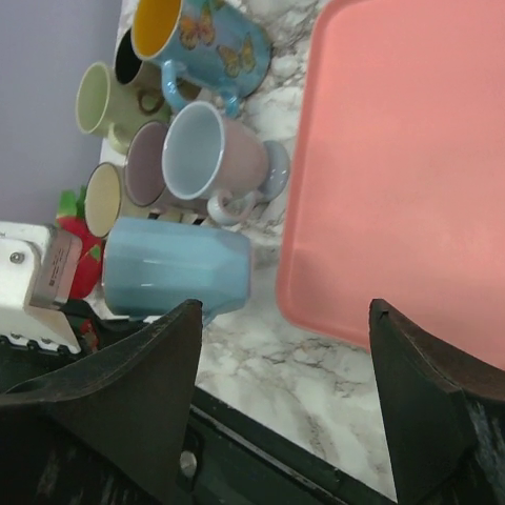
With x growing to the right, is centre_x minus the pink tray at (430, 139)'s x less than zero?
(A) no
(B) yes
B
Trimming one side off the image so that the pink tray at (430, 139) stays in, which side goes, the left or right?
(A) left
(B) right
A
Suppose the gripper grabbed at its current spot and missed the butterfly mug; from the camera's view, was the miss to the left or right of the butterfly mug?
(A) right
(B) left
A
